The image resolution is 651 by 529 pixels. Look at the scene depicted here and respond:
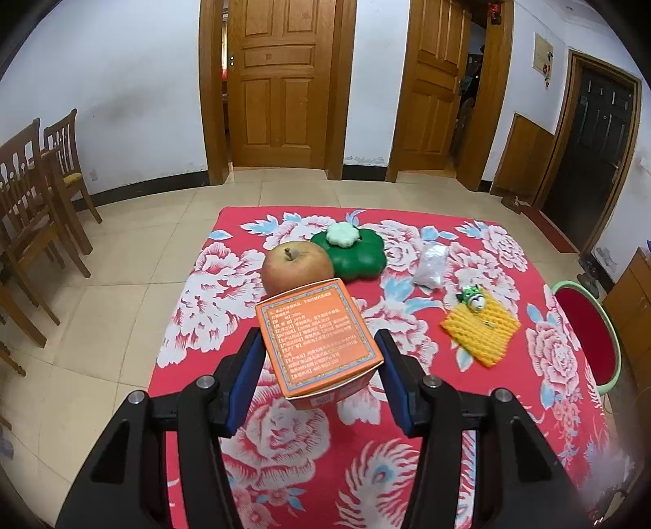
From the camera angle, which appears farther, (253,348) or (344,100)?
(344,100)

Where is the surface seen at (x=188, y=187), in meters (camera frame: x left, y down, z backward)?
(1.036, -0.627, -1.653)

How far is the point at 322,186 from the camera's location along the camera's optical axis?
5.608ft

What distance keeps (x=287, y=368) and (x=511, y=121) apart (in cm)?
257.6

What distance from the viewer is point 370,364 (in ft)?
0.309

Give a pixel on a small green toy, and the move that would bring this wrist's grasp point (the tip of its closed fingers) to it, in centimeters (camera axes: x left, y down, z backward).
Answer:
(472, 297), offset (-16.8, -0.3, -11.3)

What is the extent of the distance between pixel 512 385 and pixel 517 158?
255.7 cm

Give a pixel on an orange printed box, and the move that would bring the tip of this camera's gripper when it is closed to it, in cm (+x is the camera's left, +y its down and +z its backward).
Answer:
(313, 326), offset (0.4, -1.0, 2.4)

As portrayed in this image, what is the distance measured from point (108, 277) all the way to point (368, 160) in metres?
1.882

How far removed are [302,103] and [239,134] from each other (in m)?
0.576

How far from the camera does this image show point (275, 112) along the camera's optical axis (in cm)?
161.7

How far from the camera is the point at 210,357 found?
20.5 centimetres

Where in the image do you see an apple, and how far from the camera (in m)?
[297,265], 0.219 m

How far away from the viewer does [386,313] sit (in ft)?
0.845

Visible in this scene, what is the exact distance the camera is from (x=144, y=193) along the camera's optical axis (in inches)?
62.38

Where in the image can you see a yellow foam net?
(480, 330)

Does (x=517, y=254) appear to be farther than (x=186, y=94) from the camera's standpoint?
No

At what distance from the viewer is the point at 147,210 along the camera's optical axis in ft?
4.689

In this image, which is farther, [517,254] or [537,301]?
[517,254]

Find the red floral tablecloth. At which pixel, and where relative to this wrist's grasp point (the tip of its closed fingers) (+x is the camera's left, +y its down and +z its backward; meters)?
[285,440], offset (0.029, 0.097, -0.028)

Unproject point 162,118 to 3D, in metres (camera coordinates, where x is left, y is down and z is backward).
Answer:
(1.113, -1.045, -1.234)

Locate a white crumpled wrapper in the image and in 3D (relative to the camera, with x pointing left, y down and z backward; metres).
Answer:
(431, 271), at (-0.127, 0.002, -0.272)

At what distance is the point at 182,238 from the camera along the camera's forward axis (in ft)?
4.012
